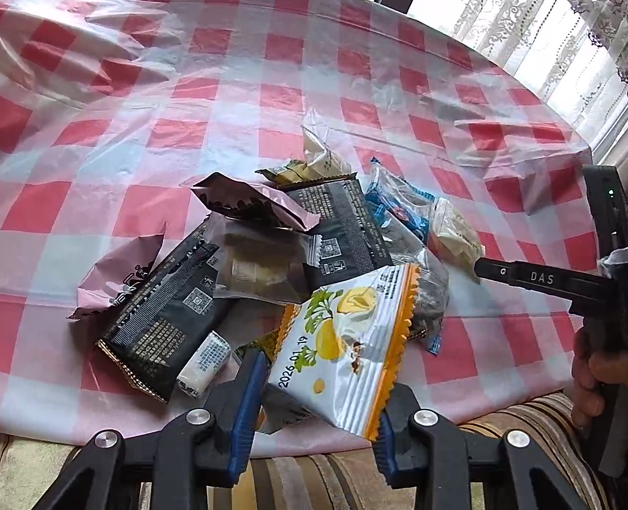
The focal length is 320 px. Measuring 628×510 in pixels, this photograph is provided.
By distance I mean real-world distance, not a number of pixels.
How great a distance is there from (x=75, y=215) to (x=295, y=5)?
0.463 metres

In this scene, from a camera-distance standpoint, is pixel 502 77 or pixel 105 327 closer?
pixel 105 327

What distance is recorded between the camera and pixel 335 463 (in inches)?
5.51

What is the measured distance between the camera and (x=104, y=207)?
8.18 inches

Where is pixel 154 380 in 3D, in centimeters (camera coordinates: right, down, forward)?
(-8.4, 6.5, 14.2)

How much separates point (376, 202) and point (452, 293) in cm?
10.6

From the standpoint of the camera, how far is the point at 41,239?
0.173 metres

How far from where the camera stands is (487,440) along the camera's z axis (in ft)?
0.215

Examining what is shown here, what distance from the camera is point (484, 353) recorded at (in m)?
0.234

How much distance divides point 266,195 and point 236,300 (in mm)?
65

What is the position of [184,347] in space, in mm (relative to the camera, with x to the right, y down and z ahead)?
(-70, 49, 156)

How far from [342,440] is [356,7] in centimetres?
61.3

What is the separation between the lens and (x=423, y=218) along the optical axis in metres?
0.287

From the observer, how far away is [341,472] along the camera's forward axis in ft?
0.430

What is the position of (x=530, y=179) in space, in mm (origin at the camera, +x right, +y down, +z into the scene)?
(330, -122, 395)

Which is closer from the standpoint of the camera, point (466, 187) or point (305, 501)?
point (305, 501)

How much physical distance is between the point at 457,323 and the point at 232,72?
40.9 centimetres

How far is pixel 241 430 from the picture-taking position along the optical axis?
0.073 meters

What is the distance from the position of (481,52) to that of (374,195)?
2.260ft

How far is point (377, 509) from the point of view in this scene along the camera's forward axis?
10.6 centimetres

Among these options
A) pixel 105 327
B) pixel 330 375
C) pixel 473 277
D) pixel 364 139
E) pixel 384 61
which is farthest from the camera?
pixel 384 61

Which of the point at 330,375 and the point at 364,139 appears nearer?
the point at 330,375

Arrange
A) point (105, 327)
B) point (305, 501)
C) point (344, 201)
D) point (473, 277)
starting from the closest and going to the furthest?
1. point (305, 501)
2. point (105, 327)
3. point (344, 201)
4. point (473, 277)
